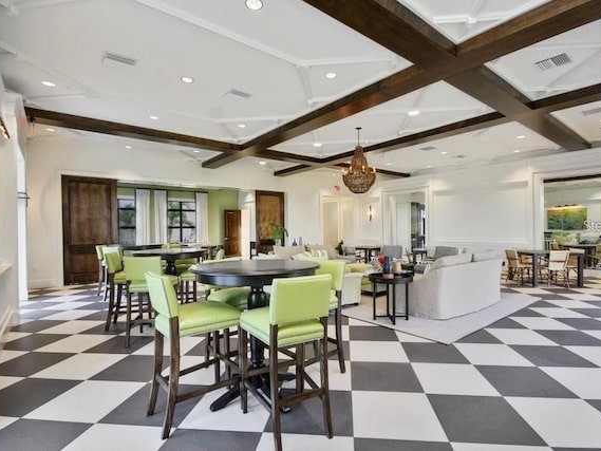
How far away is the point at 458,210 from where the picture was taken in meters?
9.95

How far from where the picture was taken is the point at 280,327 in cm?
201

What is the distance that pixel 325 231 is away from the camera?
13.5 meters

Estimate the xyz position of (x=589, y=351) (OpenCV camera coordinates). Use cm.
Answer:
(287, 125, 313)

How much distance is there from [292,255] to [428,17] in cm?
548

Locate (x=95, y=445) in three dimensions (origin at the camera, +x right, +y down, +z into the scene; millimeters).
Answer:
(-1179, 1268, 1924)

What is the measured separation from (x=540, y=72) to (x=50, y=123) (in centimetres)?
714

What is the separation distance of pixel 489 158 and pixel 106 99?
896cm

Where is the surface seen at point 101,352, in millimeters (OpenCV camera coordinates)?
(-2010, 1287, 3383)

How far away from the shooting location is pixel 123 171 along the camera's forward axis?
794cm

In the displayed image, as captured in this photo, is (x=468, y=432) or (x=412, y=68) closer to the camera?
(x=468, y=432)

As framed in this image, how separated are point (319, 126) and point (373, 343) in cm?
349

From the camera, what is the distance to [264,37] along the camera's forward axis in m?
3.11

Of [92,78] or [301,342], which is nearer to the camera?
[301,342]

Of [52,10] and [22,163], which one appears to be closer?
[52,10]

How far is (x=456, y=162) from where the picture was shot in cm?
934

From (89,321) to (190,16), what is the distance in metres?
4.00

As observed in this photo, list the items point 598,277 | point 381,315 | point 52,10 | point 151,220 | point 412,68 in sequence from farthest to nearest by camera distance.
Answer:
point 151,220 → point 598,277 → point 381,315 → point 412,68 → point 52,10

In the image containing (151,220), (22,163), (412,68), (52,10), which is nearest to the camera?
(52,10)

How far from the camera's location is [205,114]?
544 centimetres

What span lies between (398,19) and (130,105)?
4114mm

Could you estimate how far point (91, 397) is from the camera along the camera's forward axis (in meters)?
2.46

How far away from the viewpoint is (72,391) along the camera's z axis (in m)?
2.57
